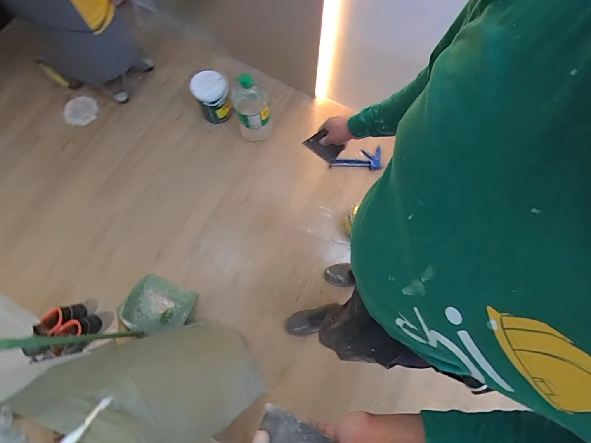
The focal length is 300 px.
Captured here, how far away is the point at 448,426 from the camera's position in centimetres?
33.5

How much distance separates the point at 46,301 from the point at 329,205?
147.6 centimetres

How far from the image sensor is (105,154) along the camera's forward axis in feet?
5.46

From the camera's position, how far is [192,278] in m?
1.53

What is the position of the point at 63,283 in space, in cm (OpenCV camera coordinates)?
(-108.7, 29.1, 141.8)

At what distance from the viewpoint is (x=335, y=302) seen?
1489 millimetres

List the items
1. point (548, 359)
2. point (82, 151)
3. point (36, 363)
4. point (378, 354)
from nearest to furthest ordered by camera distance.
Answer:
point (548, 359)
point (378, 354)
point (36, 363)
point (82, 151)

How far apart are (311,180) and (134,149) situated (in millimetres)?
1010

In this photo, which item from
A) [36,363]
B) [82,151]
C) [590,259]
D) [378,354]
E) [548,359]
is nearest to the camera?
[590,259]

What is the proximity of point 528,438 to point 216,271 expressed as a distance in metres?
1.41

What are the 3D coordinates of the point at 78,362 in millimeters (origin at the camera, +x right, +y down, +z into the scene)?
(-653, 423, 908)

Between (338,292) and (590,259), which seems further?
(338,292)

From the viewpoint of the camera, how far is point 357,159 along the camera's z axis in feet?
5.46

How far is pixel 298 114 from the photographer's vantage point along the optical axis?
1.83m

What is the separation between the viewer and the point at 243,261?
157.7cm

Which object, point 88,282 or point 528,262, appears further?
point 88,282

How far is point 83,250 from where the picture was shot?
148.3cm

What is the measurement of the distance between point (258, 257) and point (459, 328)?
4.601 feet

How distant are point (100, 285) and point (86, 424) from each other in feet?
3.16

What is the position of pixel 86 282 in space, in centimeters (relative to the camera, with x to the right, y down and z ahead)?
(-101.5, 29.8, 147.1)

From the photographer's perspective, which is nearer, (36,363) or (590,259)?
(590,259)

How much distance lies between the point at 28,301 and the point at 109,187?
2.157 feet

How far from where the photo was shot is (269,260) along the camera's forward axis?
1577 mm
